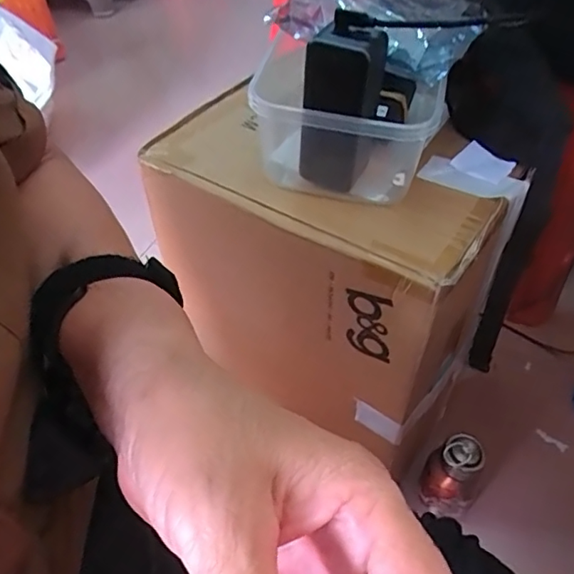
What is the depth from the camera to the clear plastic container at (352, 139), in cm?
48.9
